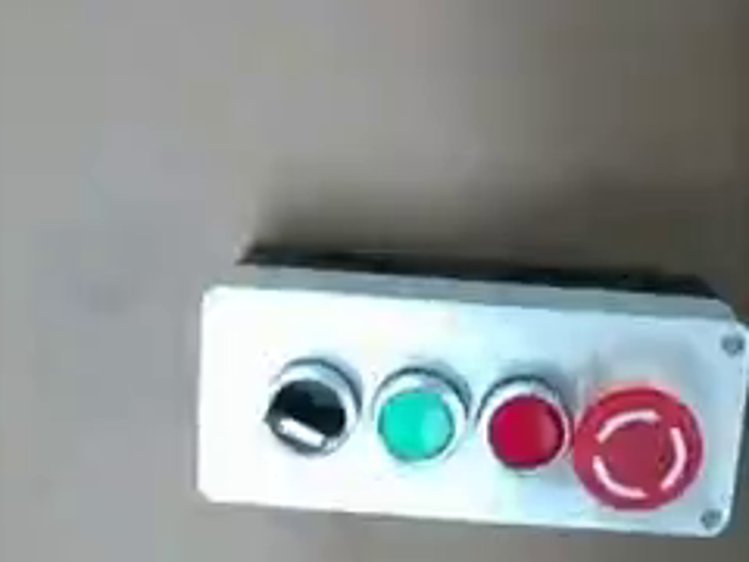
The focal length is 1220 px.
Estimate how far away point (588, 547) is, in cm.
45.9
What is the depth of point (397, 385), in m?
0.369
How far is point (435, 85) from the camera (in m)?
0.421
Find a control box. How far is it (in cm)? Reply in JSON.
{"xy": [475, 423], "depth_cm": 37.2}
